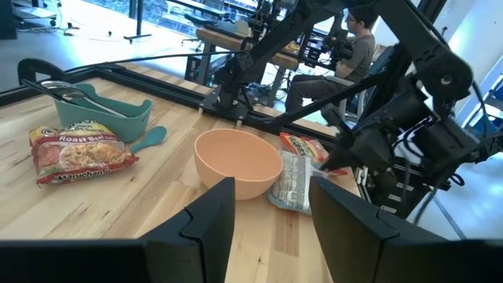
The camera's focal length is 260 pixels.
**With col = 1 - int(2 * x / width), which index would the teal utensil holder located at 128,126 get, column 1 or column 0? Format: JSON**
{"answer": "column 1"}

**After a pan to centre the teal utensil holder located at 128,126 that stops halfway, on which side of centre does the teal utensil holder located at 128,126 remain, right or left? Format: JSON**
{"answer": "left"}

